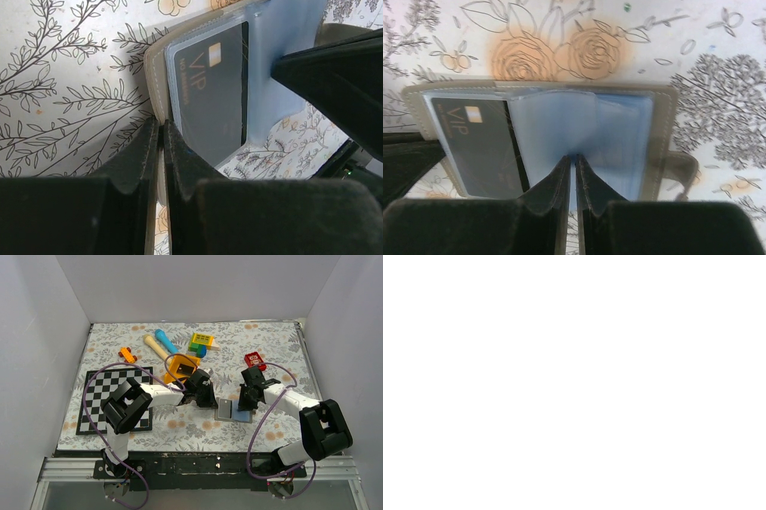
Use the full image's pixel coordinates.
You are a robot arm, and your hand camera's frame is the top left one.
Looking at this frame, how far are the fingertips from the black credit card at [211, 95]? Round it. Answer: 0.03 metres
